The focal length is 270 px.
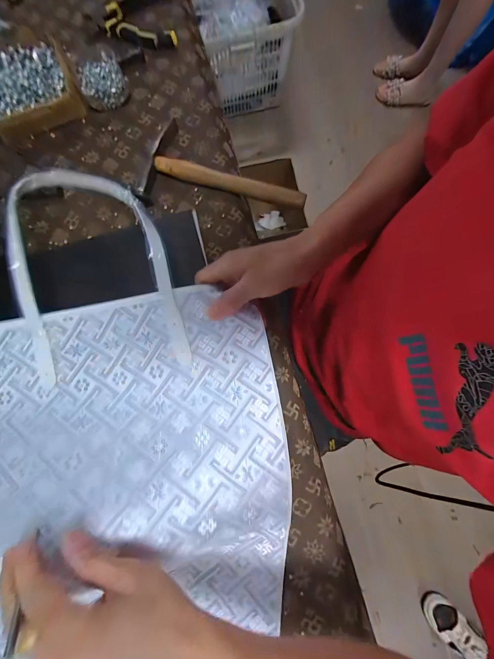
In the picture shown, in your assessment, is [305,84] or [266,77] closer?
[266,77]

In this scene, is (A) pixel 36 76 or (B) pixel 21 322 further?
(A) pixel 36 76

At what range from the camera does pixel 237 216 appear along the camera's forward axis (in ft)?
1.289

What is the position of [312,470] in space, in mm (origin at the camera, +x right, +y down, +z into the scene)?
(83, 177, 345)

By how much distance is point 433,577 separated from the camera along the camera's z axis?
0.925 m

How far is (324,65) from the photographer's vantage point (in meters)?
1.270

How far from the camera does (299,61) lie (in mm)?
1131

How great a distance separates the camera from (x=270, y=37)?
97.0 cm

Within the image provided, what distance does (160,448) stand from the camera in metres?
0.296

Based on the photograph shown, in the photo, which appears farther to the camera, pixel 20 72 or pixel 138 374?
pixel 20 72

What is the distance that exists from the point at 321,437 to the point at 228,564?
24.2 centimetres

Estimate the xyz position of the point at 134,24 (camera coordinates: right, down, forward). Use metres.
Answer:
(-0.170, -0.462, 0.416)

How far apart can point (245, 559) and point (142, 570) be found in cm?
14.3

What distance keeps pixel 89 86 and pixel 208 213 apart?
0.809 feet

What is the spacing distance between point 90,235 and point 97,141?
0.147m

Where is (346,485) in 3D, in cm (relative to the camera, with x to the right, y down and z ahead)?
(36.8, 58.2, 102.0)

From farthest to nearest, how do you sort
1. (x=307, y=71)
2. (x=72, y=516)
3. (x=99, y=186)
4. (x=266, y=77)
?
(x=307, y=71), (x=266, y=77), (x=99, y=186), (x=72, y=516)

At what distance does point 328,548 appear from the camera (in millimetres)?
327

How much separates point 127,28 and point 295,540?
2.433 feet

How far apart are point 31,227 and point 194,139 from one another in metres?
0.268

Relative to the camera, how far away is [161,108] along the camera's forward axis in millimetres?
417

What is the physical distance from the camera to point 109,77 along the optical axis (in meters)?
0.393

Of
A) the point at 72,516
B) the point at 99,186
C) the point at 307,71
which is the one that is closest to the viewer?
the point at 72,516
